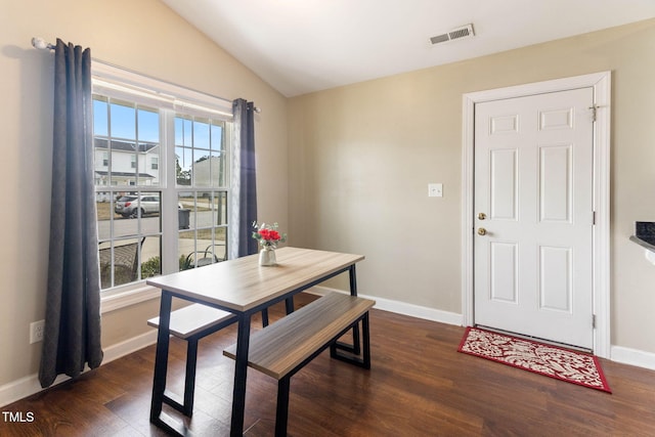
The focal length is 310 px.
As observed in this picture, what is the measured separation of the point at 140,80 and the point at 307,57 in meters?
1.50

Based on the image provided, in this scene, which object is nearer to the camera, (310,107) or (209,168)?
(209,168)

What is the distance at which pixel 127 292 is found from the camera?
8.08 feet

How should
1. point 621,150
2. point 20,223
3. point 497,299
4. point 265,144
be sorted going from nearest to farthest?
point 20,223
point 621,150
point 497,299
point 265,144

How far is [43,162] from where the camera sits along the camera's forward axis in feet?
6.50

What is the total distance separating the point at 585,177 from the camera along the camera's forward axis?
94.6 inches

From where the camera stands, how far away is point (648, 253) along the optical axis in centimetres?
199

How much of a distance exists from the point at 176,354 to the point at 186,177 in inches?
60.1

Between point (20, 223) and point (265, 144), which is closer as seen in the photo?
point (20, 223)

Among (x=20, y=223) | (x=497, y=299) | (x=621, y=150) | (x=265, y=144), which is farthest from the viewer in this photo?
(x=265, y=144)

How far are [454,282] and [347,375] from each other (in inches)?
55.7

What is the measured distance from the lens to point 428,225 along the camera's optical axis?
3.07 meters

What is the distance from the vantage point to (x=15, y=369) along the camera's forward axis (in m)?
1.90

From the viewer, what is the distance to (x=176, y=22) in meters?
2.69

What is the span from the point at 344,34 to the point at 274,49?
73 centimetres

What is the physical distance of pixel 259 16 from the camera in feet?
8.48

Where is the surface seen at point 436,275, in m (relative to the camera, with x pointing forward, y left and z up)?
(3.04, -1.06, -0.56)

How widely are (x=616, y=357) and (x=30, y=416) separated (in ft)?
12.7

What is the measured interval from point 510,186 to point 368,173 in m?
1.34

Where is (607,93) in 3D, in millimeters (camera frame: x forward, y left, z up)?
(2295, -2054, 916)

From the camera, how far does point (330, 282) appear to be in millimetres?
3795

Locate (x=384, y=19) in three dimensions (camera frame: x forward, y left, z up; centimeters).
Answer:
(246, -45, 156)
